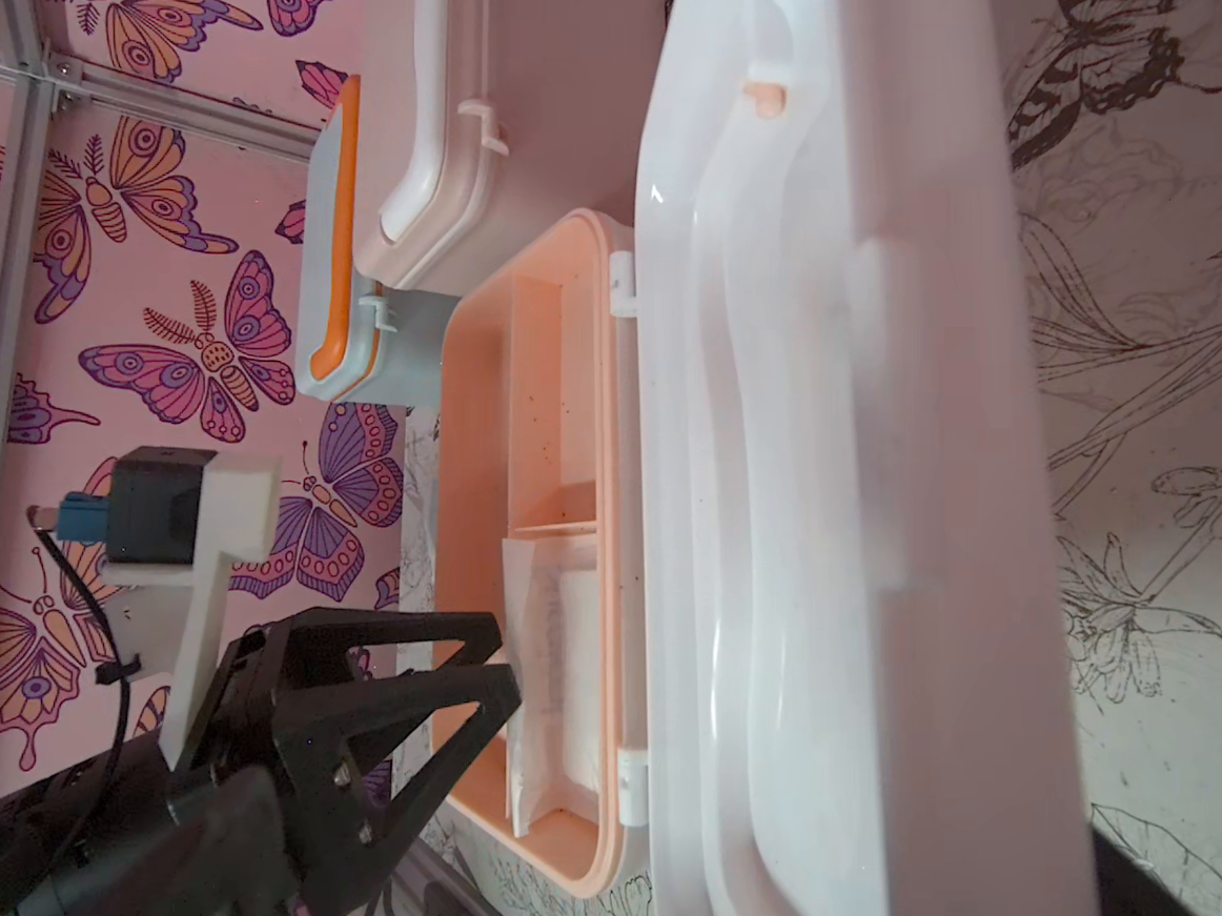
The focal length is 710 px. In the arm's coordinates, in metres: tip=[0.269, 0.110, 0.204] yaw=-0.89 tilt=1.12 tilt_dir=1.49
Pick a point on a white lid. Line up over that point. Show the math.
White lid: at (890, 758)
Where the gripper would land: (1210, 685)
Offset right in the image: about 0.047 m (measured parallel to the ground, though from here the point appears left of the landing spot)
Offset up in the image: about 0.016 m (measured parallel to the ground, though from here the point appears below the landing spot)
Image right, in the arm's axes = (cos(yaw), sin(yaw)) = (cos(-0.89), sin(-0.89)) = (0.629, -0.777)
Image up, in the arm's axes = (-sin(yaw), cos(yaw)) = (0.777, 0.629)
Move = offset right * image right + offset up * image up = 0.047 * (0.629, -0.777) + 0.016 * (0.777, 0.629) = (0.042, -0.026) m
Goal = tip + move = (0.269, 0.110) + (0.042, -0.026) = (0.311, 0.084) m
Distance to move = sqrt(0.042^2 + (-0.026)^2) = 0.049 m
Lined up before moving (within 0.02 m)? 0.049 >= 0.02, so no
